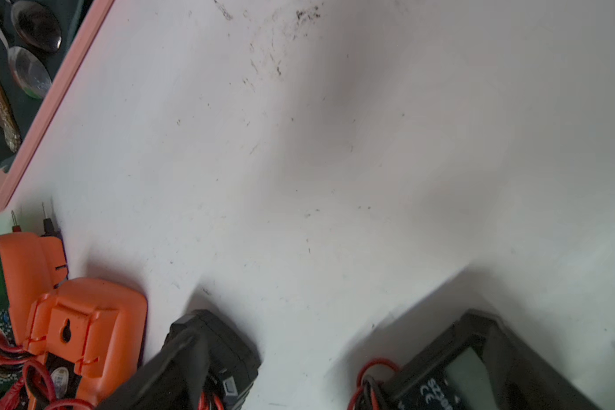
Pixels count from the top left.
1. Along the viewing direction, how far away is the black multimeter seen at 445,393? (Unit: inches)
roughly 5 inches
2. image from the wrist: is it up or down to get on the black multimeter seen at 445,393
down
3. For the black multimeter seen at 445,393, what's the left/right correction for the gripper? (Unit: inches)
right by 2 inches
